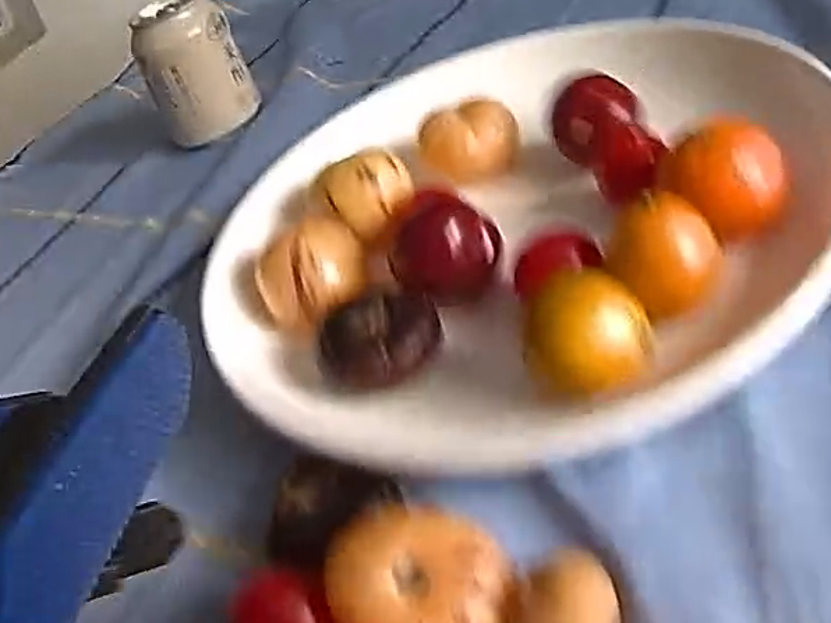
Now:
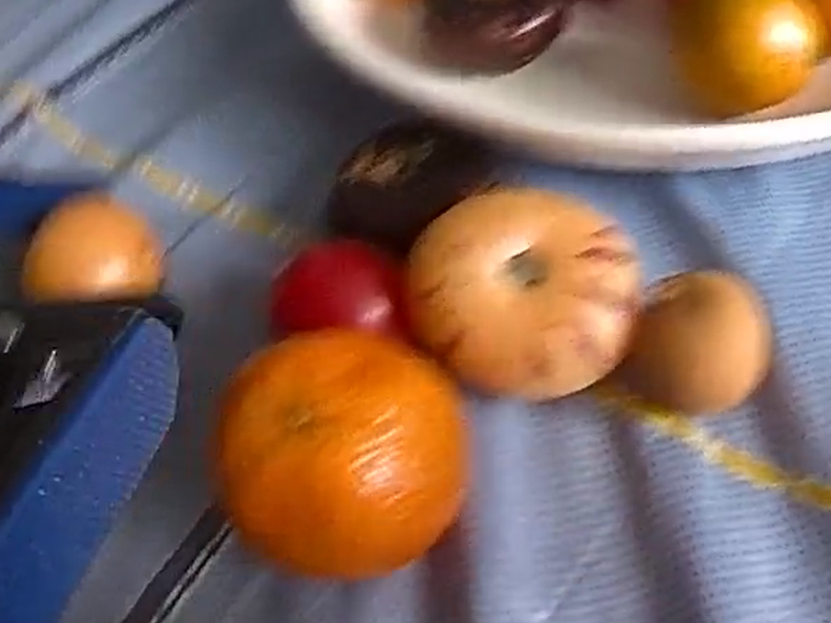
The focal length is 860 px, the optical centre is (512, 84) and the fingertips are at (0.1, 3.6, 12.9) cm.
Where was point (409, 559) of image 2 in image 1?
out of view
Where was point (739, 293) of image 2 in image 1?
[591, 569]
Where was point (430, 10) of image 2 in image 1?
[326, 344]
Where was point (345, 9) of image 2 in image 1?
[258, 351]
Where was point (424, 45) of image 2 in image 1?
[325, 374]
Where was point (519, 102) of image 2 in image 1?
[404, 421]
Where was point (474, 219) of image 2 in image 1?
[367, 543]
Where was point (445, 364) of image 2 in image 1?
out of view
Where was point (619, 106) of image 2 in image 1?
[489, 409]
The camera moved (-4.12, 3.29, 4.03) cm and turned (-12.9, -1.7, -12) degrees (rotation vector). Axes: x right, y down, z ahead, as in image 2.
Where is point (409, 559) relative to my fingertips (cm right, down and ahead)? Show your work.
Same point in image 1: out of view, so can't triangulate
Estimated depth ≈ 13.2 cm
Right of the camera ≈ -1.8 cm
Down from the camera ≈ 8.3 cm
Offset = (right, down, depth) - fingertips = (-1.8, 8.3, 13.2) - (0.1, 3.6, 12.9) = (-1.9, 4.7, 0.3) cm
Would the fingertips close on that exact spot? no
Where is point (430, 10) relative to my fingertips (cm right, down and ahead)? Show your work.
Same point in image 1: (326, 344)
Lens distortion: too large to triangulate
Estimated depth ≈ 24.6 cm
Right of the camera = (x - centre x) · depth / focal length = (430 - 512) · 24.6 / 860 = -2.3 cm
Down from the camera = (y - centre y) · depth / focal length = (10 - 84) · 24.6 / 860 = -2.1 cm
Offset = (right, down, depth) - fingertips = (-2.3, -2.1, 24.6) - (0.1, 3.6, 12.9) = (-2.4, -5.7, 11.7) cm
Would the fingertips close on that exact spot? no
